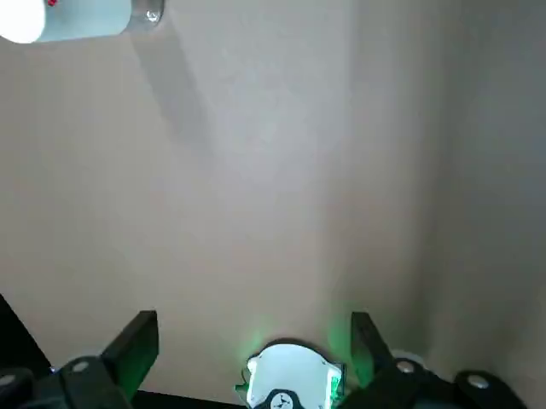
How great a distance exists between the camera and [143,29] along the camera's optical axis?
1.252ft

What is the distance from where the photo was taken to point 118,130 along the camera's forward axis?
0.470 m

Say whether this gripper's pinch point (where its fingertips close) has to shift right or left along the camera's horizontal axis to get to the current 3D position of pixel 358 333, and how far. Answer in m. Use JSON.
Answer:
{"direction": "right", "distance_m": 0.040}

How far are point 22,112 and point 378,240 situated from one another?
55.6cm

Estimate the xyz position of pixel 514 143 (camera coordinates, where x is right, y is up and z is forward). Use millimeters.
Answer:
(279, 77, 381)

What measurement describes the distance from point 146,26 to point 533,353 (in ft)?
2.434

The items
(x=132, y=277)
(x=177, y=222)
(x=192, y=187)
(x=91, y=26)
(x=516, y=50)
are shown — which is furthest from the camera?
(x=132, y=277)

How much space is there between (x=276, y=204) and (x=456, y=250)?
26.4 cm

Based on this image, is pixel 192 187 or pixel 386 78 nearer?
pixel 386 78

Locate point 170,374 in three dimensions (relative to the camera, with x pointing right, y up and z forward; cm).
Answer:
(-24.7, -39.2, 77.9)

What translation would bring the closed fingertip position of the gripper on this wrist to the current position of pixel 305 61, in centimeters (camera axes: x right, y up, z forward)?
(4.4, 22.0, 22.3)

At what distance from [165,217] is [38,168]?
222mm

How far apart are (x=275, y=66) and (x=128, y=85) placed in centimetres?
19.8

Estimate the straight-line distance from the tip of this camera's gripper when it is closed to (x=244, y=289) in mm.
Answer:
442

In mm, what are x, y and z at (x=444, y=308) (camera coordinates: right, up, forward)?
(270, -158, 523)

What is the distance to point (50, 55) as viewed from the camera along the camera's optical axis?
43.2 cm

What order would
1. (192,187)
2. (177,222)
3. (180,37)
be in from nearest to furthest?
(180,37) → (192,187) → (177,222)

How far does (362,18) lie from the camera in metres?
0.347

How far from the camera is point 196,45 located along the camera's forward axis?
1.286 feet

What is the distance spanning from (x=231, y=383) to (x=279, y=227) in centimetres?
45.5

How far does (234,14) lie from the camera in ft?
1.208

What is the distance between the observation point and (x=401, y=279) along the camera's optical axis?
1.676 feet

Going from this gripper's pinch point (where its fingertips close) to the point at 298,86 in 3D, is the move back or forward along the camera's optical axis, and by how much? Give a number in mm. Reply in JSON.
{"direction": "forward", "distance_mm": 239}

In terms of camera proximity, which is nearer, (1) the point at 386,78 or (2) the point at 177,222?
(1) the point at 386,78

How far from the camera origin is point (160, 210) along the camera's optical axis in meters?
0.531

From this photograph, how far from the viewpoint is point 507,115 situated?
0.368m

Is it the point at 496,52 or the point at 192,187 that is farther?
the point at 192,187
